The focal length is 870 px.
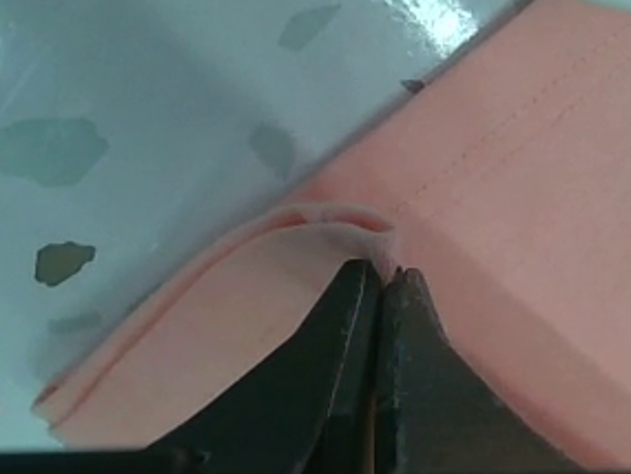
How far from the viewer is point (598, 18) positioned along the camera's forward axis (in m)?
0.17

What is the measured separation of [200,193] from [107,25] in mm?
38

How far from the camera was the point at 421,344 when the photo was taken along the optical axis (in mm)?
105

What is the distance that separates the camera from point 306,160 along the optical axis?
179 millimetres

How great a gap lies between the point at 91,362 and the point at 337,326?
94 mm

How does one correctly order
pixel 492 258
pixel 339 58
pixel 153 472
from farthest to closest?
pixel 492 258 > pixel 339 58 > pixel 153 472

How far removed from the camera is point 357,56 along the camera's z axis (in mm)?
172

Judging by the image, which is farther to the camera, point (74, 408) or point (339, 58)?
point (74, 408)

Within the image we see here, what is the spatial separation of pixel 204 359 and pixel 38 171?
5.3 centimetres

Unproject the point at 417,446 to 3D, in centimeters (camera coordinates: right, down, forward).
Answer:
(0.9, 1.8, 7.7)

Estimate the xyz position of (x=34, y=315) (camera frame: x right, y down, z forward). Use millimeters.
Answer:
(-56, 15, 186)

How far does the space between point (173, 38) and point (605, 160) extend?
9.6 cm

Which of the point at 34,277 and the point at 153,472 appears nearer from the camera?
the point at 153,472

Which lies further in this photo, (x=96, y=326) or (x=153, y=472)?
(x=96, y=326)

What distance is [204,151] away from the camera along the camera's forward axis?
0.18 metres

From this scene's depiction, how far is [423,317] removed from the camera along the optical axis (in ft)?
0.38

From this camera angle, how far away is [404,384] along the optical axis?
0.09 meters

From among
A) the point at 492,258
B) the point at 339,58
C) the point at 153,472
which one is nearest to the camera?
the point at 153,472

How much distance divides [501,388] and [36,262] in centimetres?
10.7

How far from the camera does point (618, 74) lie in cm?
17.9

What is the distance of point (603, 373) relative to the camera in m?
0.21

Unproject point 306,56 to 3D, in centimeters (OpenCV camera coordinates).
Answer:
(-0.2, -3.6, 17.1)

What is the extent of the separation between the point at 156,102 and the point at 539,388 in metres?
0.11
